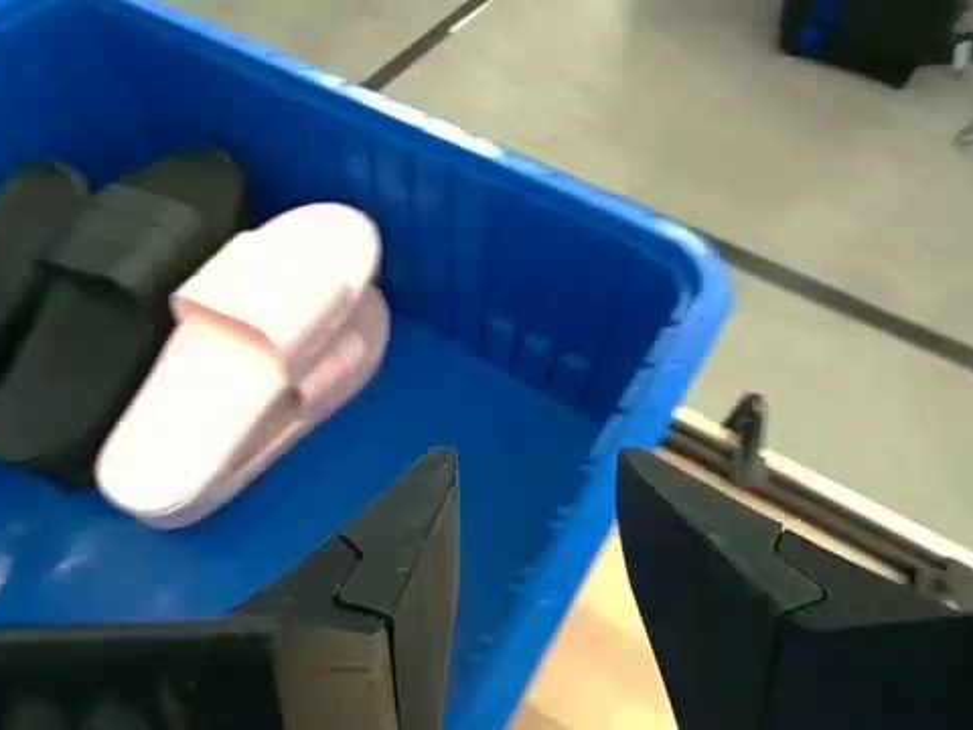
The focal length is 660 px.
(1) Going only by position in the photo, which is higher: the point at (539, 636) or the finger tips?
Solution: The finger tips
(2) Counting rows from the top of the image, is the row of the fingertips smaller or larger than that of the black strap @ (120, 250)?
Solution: Larger
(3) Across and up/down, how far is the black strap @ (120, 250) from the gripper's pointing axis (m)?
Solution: Left by 0.26 meters, down by 0.03 meters
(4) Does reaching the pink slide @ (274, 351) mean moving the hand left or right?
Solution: Left
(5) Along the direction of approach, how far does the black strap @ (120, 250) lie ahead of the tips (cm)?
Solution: 35 centimeters
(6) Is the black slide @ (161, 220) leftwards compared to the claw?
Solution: Yes
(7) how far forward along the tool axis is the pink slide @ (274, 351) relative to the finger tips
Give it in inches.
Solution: 12 inches
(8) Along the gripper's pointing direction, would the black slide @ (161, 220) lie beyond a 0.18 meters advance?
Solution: Yes
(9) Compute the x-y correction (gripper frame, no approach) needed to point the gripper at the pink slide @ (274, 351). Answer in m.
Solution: Left by 0.15 meters, down by 0.09 meters
